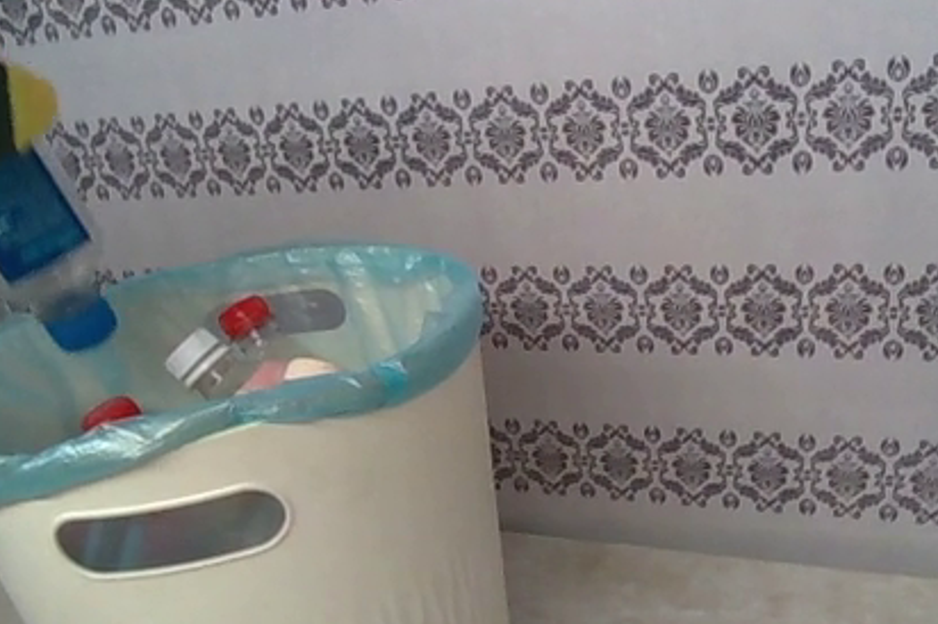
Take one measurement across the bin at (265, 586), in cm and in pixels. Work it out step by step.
Actual span: about 22.9 cm
Edges: (7, 594), (502, 551)
Span in pixels = sqrt((502 - 7)^2 + (594 - 551)^2) = 497 px
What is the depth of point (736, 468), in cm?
69.7
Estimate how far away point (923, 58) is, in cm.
54.3
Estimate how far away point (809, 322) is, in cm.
63.3
